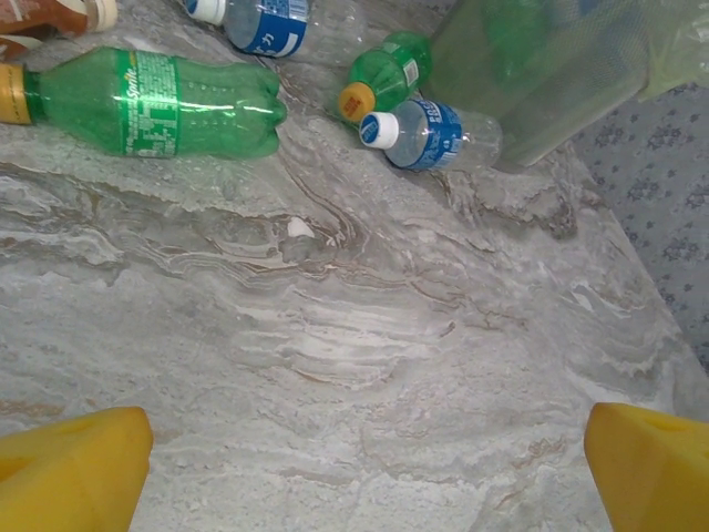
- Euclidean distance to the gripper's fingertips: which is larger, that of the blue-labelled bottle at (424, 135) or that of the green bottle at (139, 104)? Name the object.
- The blue-labelled bottle.
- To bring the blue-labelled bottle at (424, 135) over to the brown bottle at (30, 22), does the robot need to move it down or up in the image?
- Up.
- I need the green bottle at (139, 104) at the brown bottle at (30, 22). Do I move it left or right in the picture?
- Left.
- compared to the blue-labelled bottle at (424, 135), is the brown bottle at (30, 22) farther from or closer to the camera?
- Closer.
